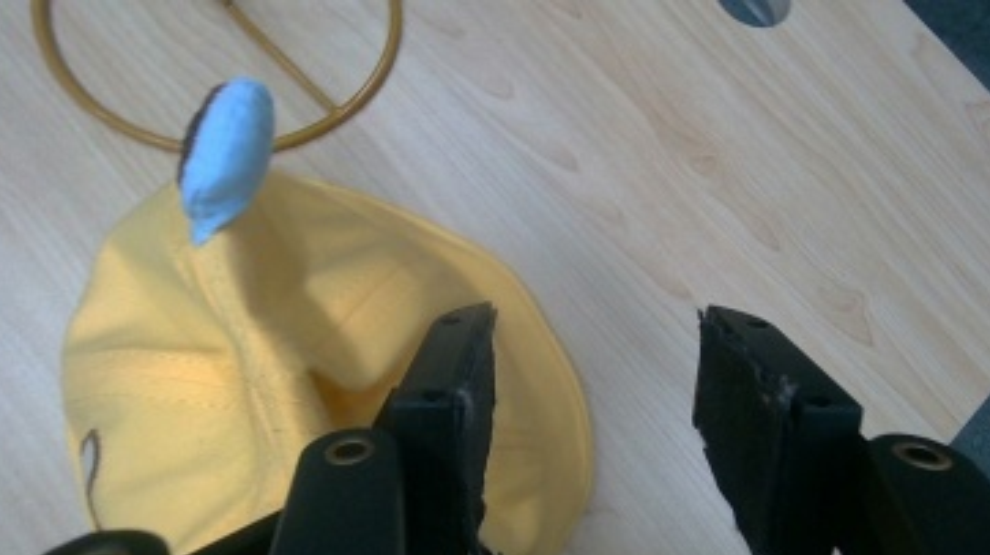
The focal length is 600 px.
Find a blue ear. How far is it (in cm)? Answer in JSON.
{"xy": [231, 132], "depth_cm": 13.1}
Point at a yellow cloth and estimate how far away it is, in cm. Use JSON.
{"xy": [247, 334], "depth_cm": 12.6}
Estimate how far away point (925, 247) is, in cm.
32.4
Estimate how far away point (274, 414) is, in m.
0.12
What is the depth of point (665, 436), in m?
0.27
